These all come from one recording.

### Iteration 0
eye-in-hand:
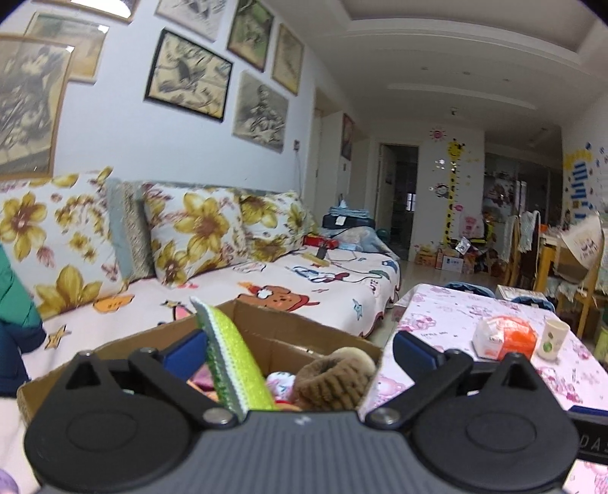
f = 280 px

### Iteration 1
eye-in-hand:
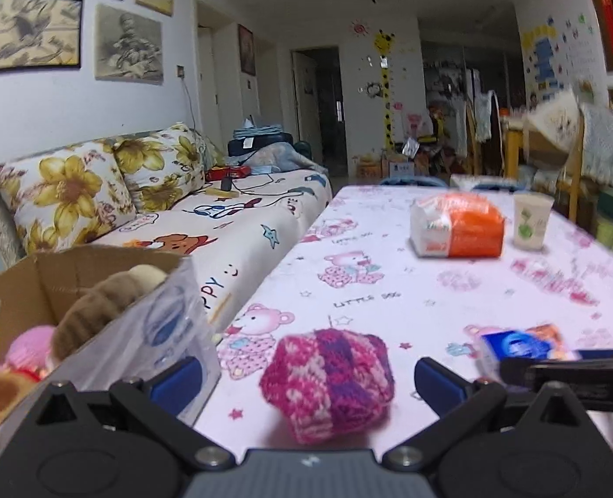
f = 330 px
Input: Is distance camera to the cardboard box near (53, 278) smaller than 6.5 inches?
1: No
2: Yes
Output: 1
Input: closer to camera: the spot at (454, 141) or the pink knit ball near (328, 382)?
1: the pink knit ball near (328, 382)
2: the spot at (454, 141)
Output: 1
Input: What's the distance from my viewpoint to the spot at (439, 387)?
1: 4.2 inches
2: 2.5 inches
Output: 1
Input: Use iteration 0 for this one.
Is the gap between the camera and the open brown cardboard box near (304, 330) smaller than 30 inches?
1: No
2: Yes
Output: 2
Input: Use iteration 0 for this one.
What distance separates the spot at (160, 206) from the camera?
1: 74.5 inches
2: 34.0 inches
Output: 2
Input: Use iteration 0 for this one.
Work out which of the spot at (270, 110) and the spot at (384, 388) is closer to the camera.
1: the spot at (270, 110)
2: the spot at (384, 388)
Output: 2
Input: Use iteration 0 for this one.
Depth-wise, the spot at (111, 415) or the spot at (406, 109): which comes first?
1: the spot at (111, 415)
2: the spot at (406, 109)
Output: 1
